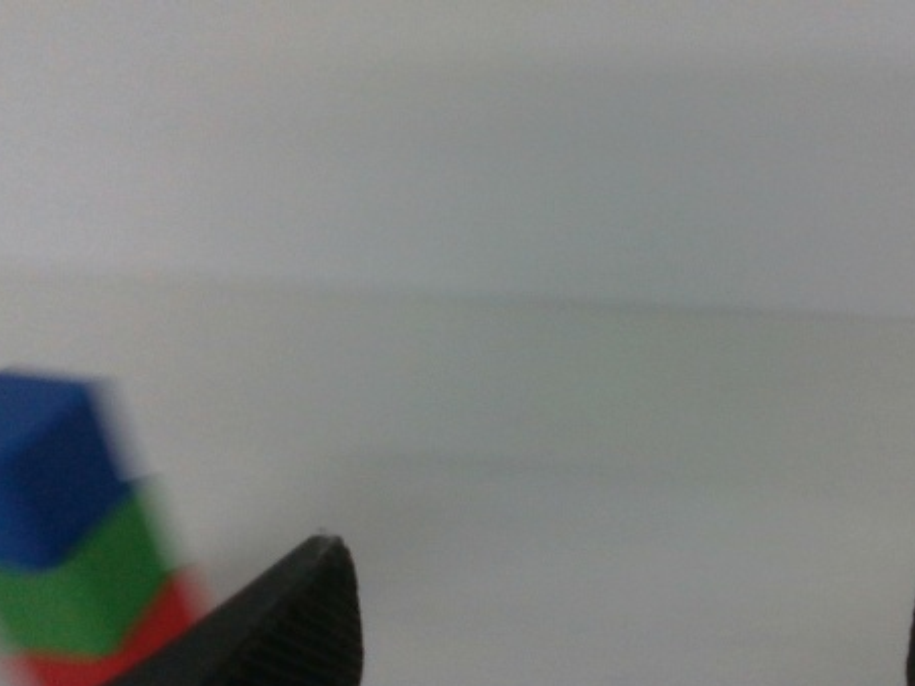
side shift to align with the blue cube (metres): left by 0.201
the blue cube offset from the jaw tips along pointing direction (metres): 0.186
